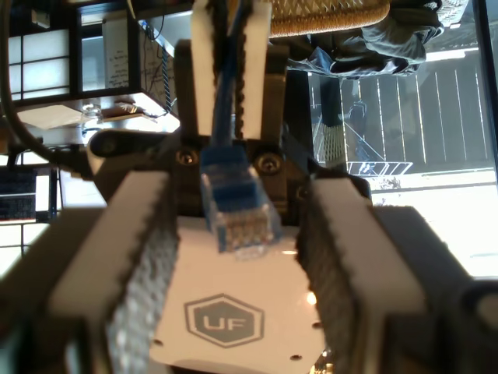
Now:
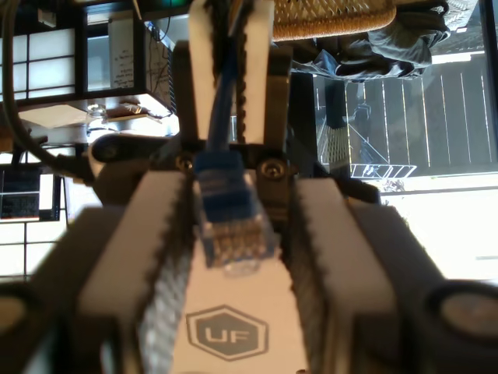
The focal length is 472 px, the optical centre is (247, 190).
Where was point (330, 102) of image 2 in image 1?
[325, 100]
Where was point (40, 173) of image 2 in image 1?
[35, 174]
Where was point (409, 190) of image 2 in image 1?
[405, 187]
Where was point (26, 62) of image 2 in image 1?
[20, 64]
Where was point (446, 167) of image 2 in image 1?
[442, 163]
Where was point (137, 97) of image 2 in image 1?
[132, 97]
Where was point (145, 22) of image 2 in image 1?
[139, 21]
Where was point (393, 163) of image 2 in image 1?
[389, 160]
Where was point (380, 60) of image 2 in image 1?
[375, 57]
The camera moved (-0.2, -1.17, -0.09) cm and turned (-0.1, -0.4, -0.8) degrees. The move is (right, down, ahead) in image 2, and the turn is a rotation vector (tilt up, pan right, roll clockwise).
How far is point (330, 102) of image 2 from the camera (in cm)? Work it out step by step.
Same point in image 1: (325, 100)
Lens distortion: small
Without the rotation = (325, 100) rotated by (0.1, 0.4, 0.8) degrees = (330, 100)
Shift in y = 100 - 102 = -2 px, too small to triangulate
Depth ≈ 265.6 cm
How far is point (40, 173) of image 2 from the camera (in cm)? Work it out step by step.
Same point in image 1: (35, 174)
Lens distortion: small
Without the rotation = (35, 174) rotated by (0.1, 0.4, 0.8) degrees = (39, 170)
Shift in y = 170 - 173 = -3 px, too small to triangulate
Depth ≈ 231.6 cm
